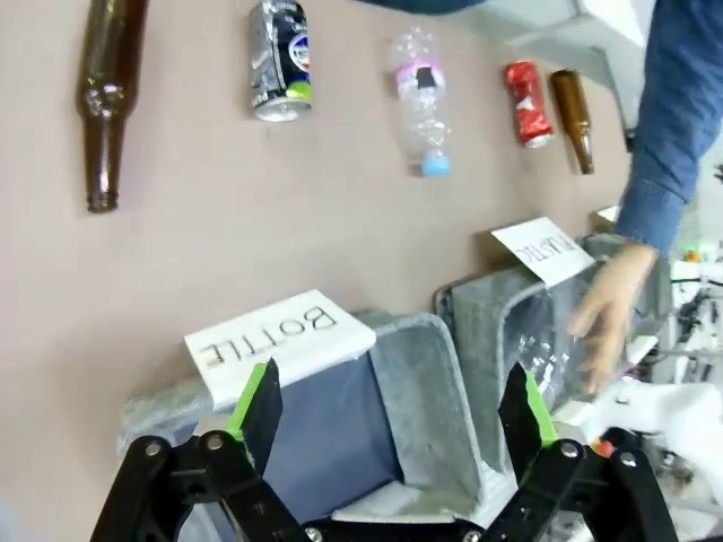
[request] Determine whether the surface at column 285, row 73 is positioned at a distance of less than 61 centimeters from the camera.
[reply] yes
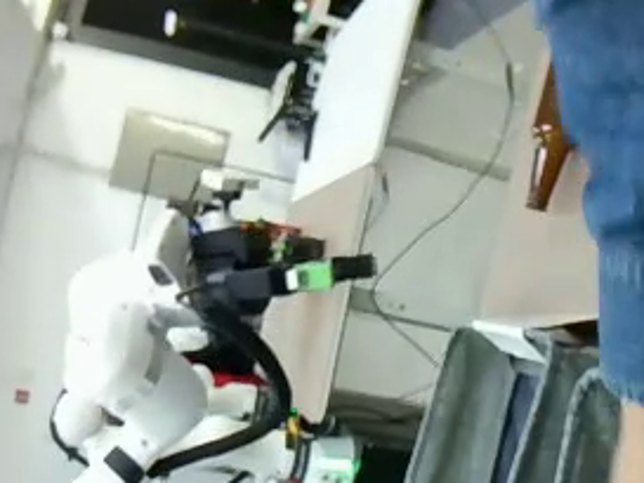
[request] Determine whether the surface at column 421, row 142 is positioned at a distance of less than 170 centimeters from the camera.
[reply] no
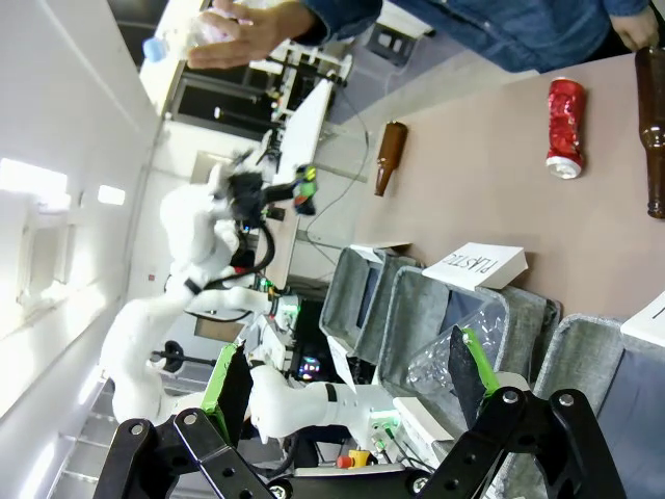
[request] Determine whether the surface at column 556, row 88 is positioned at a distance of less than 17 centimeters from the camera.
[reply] no
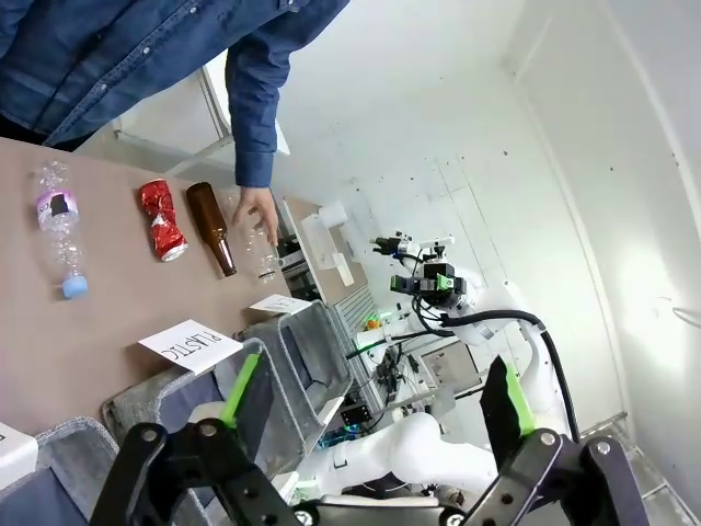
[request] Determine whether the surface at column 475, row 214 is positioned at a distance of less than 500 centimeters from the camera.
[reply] yes
